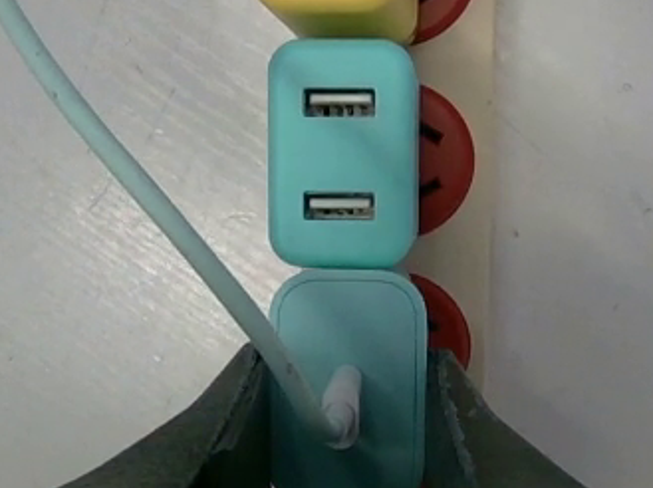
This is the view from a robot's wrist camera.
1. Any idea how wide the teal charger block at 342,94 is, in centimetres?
~2.6 centimetres
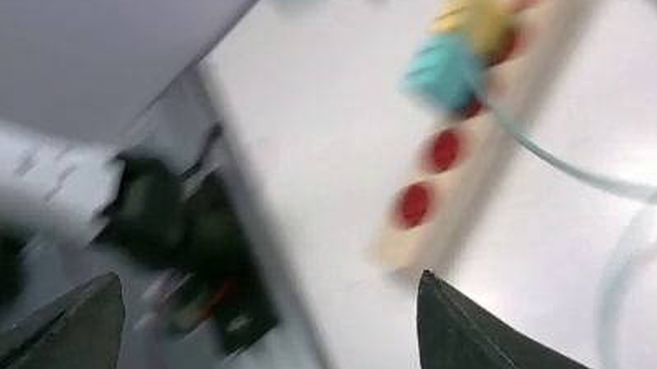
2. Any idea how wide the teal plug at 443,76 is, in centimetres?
~5.0 centimetres
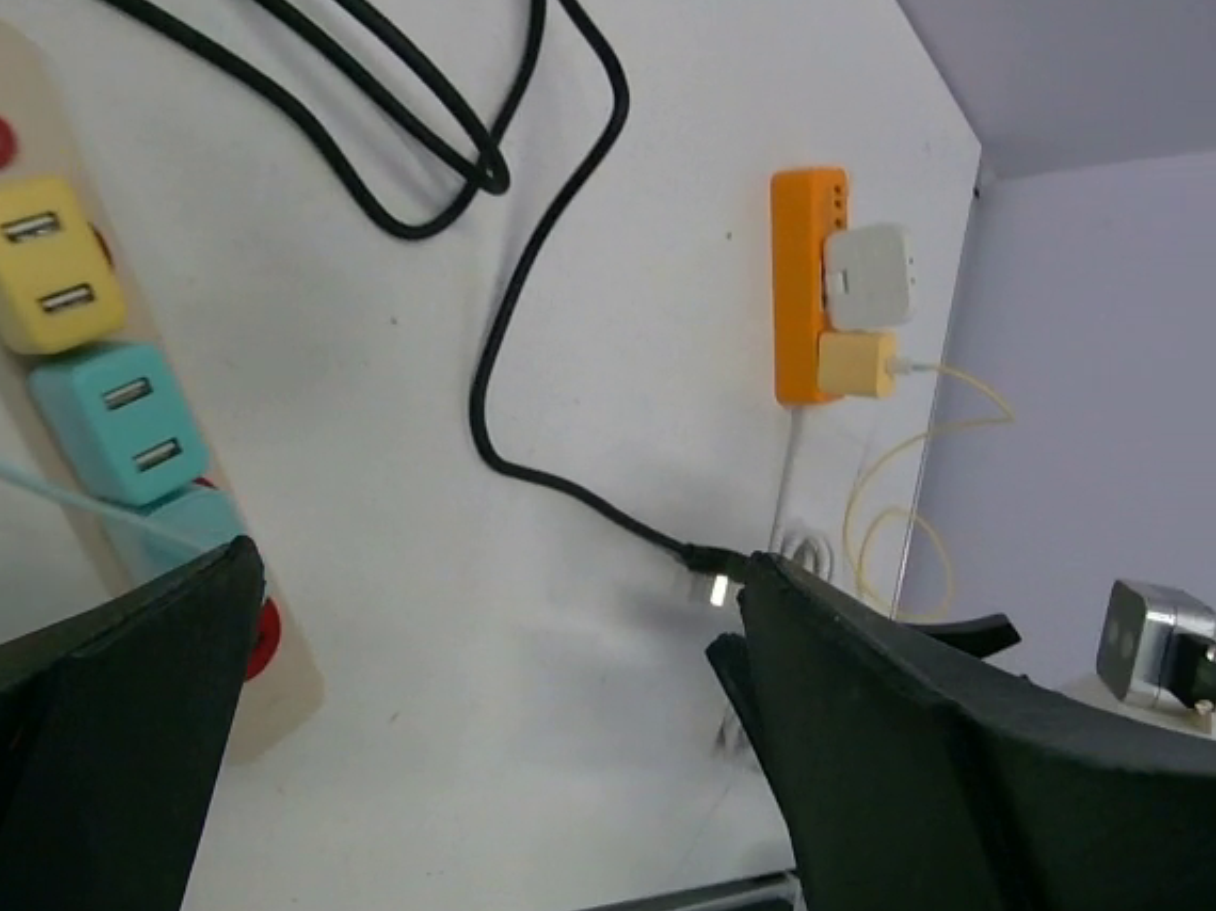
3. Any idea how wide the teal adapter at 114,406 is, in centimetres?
~3.6 centimetres
